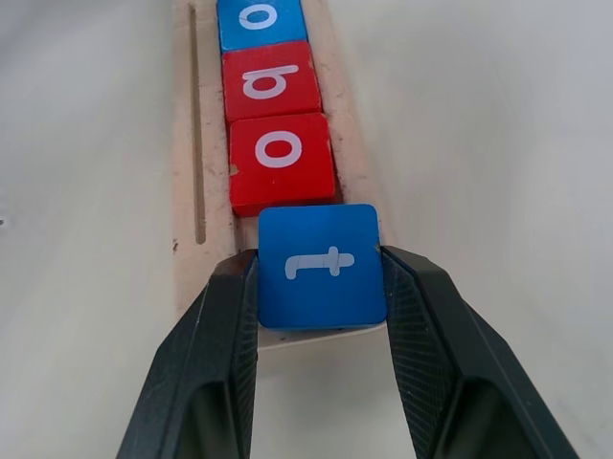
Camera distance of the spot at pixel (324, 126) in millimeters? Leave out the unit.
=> 113
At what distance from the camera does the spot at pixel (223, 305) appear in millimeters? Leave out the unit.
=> 69
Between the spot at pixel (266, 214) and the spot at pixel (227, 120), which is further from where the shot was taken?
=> spot at pixel (227, 120)
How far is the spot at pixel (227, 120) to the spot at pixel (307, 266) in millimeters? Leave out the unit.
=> 56
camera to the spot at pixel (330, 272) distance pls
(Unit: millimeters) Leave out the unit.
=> 93
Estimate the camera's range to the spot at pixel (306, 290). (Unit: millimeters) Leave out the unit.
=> 92
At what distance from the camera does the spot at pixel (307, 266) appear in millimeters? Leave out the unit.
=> 94
